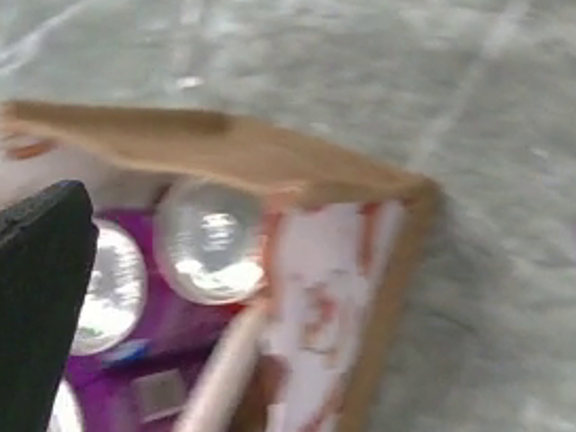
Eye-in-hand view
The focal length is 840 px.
depth from camera for point <157, 126>
Estimated at 37.0 cm.
the depth at point <270, 151>?
Point <270, 151> sits about 36.3 cm away.
depth check: point <157, 178> beyond point <181, 149>?
yes
